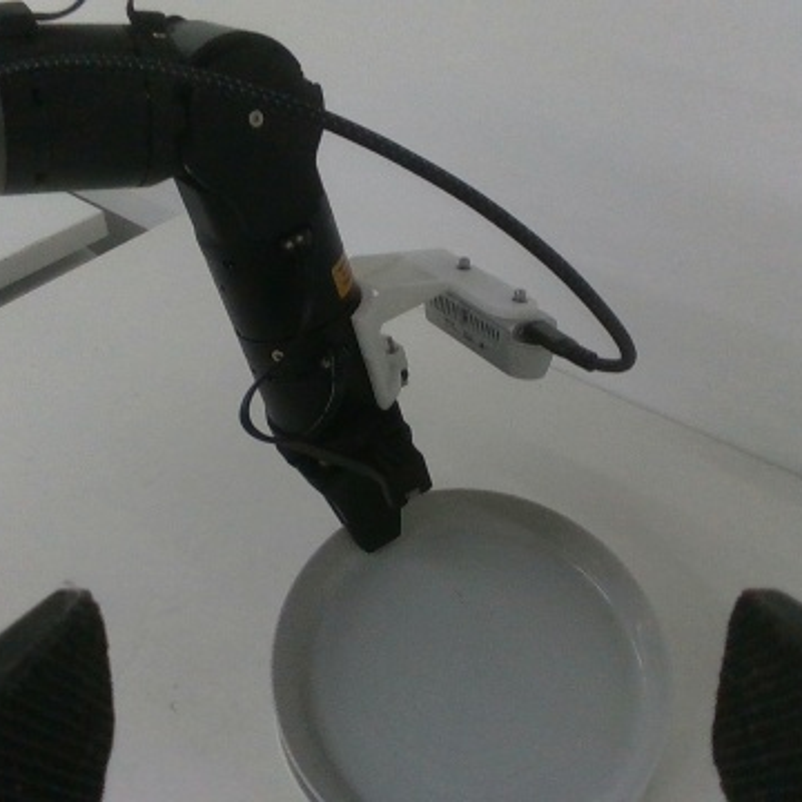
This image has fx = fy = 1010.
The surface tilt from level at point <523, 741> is 1°.
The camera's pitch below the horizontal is 41°.
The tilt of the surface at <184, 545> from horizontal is 0°.
